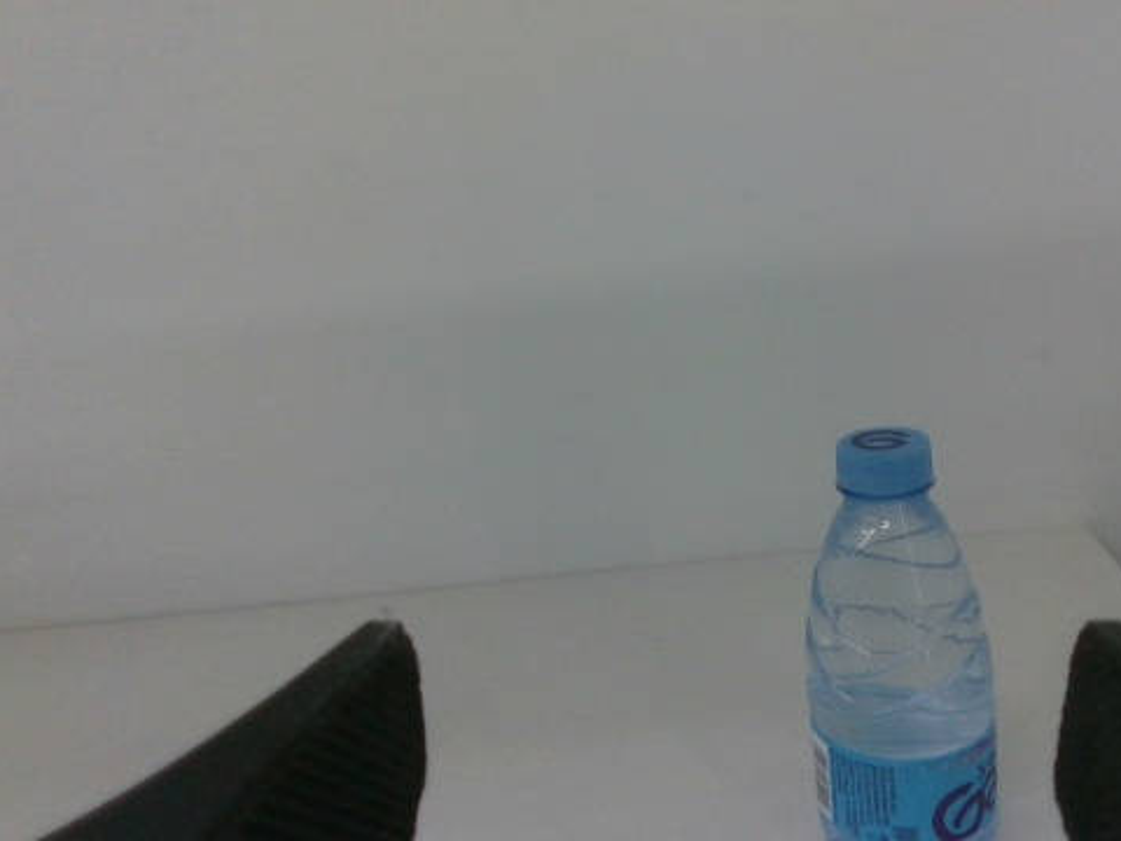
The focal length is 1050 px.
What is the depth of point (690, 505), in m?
0.659
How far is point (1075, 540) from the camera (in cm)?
65.1
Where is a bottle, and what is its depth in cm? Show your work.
Pixel: (897, 641)
Endpoints: (806, 639), (981, 632)
Apparent size = sqrt((981 - 806)**2 + (639 - 632)**2) = 175 px
True size ~ 6.0 cm
Distance = focal length * true size / apparent size = 1050 * 6.0 / 175 = 36.0 cm
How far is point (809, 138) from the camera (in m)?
0.583
